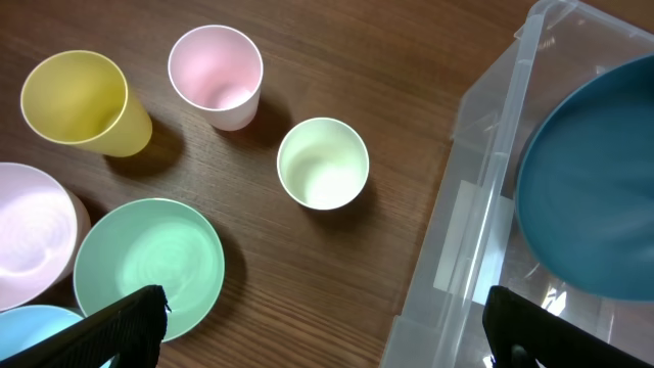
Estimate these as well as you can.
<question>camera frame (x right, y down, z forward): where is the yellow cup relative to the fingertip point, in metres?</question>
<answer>(-0.228, -0.102, 0.215)</answer>
